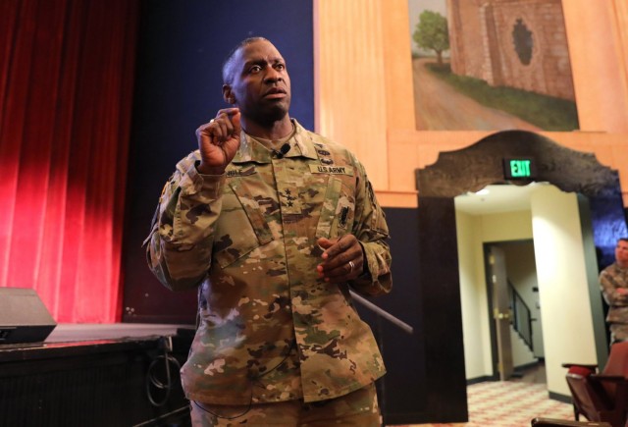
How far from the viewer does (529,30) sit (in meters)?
5.62

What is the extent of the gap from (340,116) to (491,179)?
1.56m

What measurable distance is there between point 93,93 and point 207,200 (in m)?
3.86

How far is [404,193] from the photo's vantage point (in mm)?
4691

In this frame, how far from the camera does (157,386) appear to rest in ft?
7.73

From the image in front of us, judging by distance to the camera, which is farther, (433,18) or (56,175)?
(433,18)

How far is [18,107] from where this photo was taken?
359 cm

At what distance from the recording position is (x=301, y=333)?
0.94 metres

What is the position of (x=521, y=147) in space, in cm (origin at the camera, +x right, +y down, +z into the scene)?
(202, -64, 491)

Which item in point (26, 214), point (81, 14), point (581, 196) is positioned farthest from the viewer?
point (581, 196)

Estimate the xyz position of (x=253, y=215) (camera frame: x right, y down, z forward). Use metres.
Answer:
(-0.12, 0.00, 1.01)

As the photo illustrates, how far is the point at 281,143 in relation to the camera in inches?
44.6

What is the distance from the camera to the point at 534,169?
4.86 meters

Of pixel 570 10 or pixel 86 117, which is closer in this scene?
pixel 86 117

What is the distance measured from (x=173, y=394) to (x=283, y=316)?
1.92 meters

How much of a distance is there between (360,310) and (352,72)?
2.29 metres

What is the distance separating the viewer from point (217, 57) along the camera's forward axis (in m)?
4.59

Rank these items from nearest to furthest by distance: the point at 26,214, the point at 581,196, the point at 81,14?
the point at 26,214
the point at 81,14
the point at 581,196

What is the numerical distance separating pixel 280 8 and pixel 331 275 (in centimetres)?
446

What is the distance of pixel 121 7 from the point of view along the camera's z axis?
15.1 ft

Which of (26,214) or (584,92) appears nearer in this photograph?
(26,214)

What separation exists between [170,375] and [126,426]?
35cm

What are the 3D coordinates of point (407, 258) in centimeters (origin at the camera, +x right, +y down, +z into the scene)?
(84, 41, 454)
